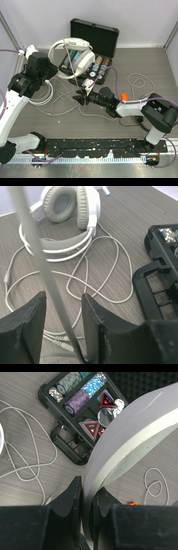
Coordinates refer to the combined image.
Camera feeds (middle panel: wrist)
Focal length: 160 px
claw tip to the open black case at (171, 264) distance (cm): 24.1
